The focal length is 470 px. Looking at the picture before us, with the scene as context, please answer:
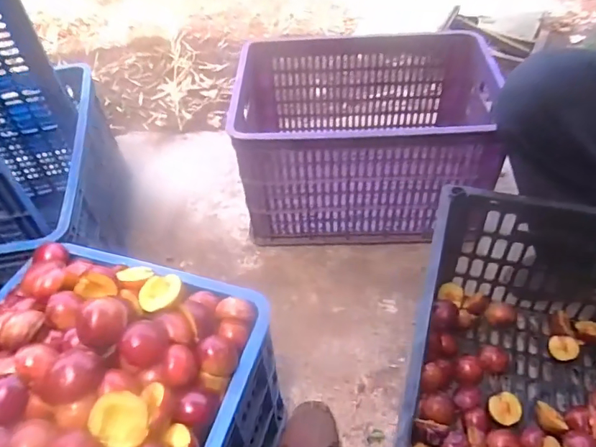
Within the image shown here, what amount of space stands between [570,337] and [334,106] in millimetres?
724

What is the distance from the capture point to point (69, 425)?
450 mm

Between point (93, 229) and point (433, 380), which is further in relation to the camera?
point (93, 229)

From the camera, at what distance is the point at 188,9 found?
2020 mm

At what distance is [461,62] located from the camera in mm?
1042

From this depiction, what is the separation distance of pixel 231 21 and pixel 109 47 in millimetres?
488

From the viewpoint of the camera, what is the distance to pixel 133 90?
5.227ft

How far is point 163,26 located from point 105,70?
34.0 centimetres

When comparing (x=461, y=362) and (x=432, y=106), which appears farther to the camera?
(x=432, y=106)

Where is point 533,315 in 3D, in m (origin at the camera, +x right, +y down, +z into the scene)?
(0.438, 0.171, 0.878)

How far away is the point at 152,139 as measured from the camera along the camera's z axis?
1.364 meters

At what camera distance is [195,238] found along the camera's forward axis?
1.095 m

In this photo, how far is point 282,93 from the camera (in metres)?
1.150

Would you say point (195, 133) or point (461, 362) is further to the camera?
point (195, 133)

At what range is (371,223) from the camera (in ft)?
3.354

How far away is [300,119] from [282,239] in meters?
0.334

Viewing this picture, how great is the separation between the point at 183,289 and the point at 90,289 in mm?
113

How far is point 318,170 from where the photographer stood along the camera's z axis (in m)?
0.904

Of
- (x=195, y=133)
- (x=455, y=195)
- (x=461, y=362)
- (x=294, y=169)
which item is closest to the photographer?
(x=455, y=195)

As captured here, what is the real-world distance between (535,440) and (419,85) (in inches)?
30.50

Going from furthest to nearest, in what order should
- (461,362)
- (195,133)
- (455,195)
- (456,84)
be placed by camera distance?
(195,133)
(456,84)
(461,362)
(455,195)

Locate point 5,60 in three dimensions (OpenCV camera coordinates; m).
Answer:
(-0.537, -0.300, 0.869)

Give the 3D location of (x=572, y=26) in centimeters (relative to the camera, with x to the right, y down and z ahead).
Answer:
(105.3, -75.4, 181.4)
